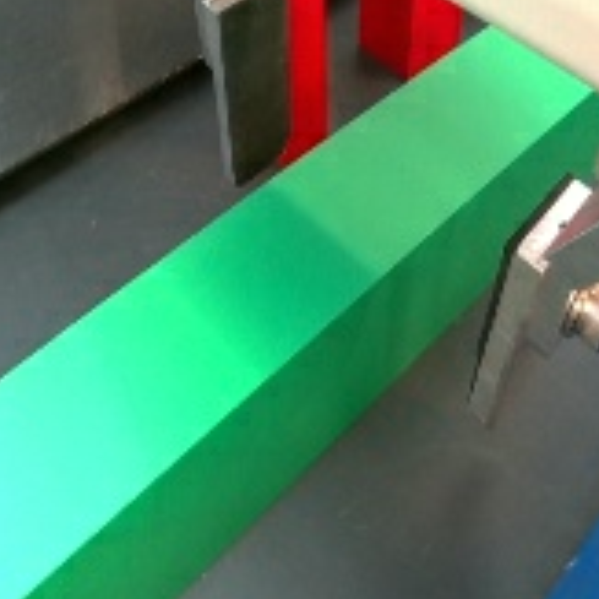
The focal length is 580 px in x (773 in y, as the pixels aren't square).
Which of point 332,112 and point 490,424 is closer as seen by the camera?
point 490,424

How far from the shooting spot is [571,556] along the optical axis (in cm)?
12.9

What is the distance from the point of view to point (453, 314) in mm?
167

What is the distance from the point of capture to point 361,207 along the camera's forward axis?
0.462 feet

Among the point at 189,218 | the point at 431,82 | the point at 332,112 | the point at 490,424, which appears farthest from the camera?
the point at 332,112

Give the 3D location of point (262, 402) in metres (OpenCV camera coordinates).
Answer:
(-0.007, 0.016, 0.119)

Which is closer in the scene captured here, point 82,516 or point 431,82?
point 82,516

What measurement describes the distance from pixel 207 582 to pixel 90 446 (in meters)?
0.040

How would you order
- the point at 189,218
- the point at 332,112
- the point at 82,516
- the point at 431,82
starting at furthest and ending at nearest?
the point at 332,112
the point at 189,218
the point at 431,82
the point at 82,516

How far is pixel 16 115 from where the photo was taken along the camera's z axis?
0.200 meters

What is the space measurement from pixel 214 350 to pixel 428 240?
0.054m

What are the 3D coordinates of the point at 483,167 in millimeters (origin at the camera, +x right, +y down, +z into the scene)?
(47, -25, 146)

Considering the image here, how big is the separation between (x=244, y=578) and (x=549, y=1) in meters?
0.107

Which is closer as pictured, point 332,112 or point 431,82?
point 431,82

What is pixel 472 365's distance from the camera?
160mm

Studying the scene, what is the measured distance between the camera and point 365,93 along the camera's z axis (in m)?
0.229

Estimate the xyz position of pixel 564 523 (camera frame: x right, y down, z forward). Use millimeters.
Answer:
(64, 41, 134)

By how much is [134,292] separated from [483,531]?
0.301 feet

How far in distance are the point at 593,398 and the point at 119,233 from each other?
0.150 meters

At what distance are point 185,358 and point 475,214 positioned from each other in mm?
78

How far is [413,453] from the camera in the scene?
146 mm

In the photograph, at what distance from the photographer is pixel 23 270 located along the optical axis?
7.39 inches

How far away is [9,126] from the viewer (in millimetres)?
199
